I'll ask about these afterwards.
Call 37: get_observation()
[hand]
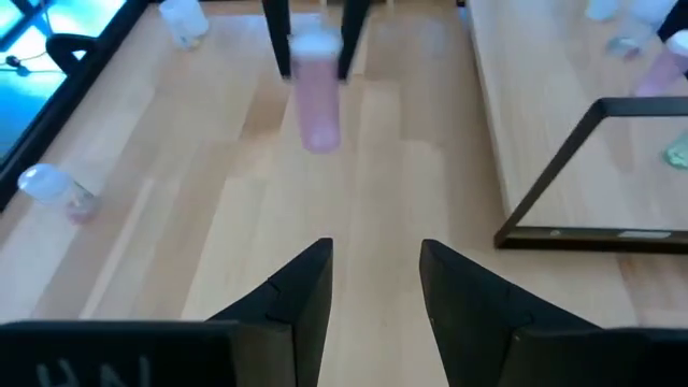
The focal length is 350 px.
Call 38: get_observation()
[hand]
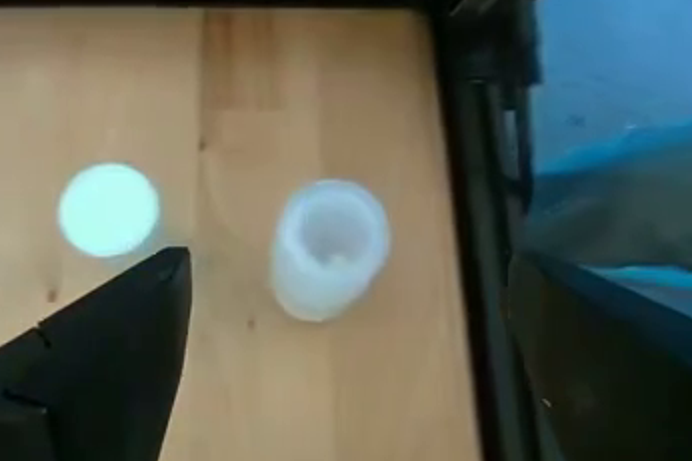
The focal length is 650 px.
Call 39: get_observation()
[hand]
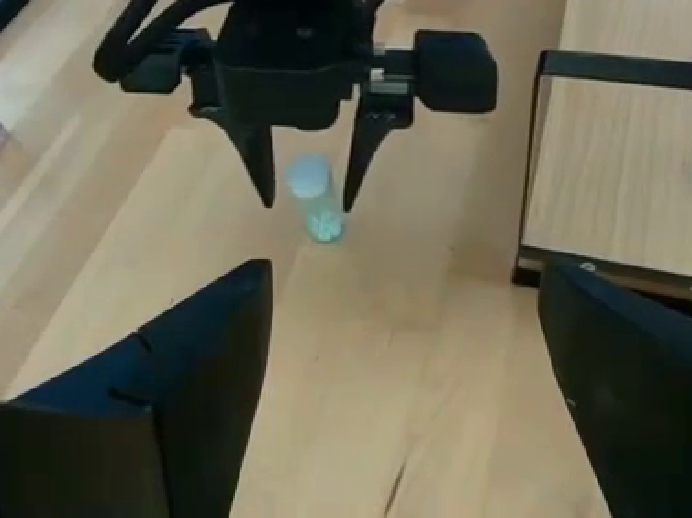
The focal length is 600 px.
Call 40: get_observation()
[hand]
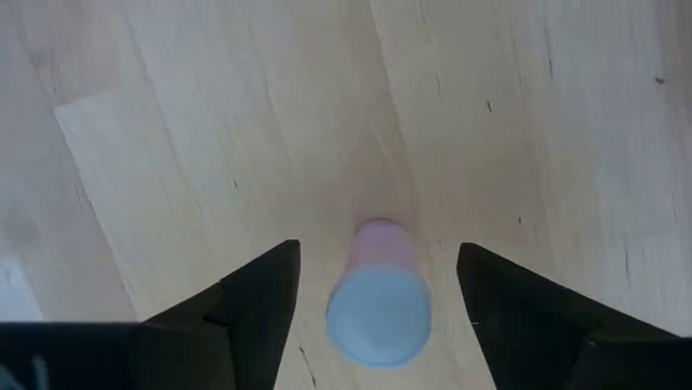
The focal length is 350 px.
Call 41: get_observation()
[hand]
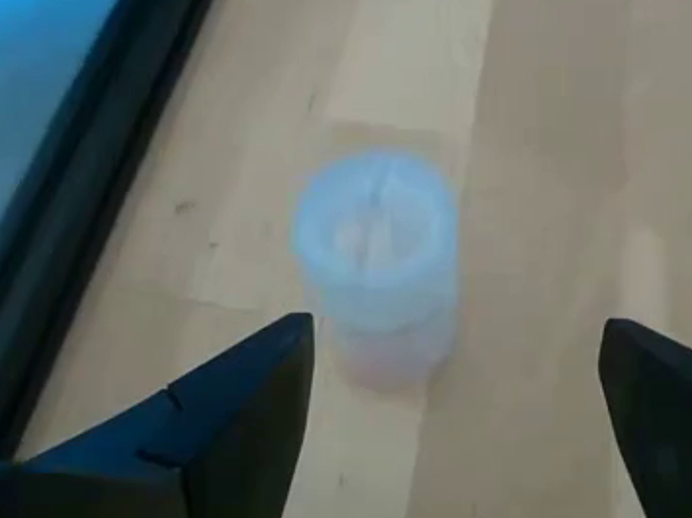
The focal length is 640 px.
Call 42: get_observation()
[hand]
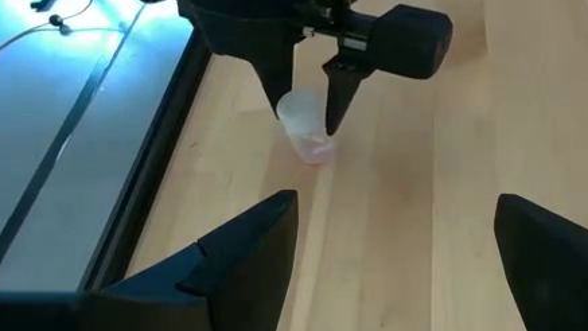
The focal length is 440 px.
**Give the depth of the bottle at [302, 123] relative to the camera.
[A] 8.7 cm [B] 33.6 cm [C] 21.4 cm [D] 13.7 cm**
B

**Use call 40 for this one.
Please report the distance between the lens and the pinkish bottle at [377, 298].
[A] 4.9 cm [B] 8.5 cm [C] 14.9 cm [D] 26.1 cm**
B

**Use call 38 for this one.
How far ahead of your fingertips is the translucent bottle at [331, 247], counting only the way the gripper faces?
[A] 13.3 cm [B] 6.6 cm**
B

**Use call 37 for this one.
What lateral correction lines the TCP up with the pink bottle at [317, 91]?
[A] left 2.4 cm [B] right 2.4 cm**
A

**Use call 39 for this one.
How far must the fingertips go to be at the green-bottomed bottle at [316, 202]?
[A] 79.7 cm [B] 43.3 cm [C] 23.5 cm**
C

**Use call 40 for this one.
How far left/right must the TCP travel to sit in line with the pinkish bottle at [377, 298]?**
Left 0.3 cm.

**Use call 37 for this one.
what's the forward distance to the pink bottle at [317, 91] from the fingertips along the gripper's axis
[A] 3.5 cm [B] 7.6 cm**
B

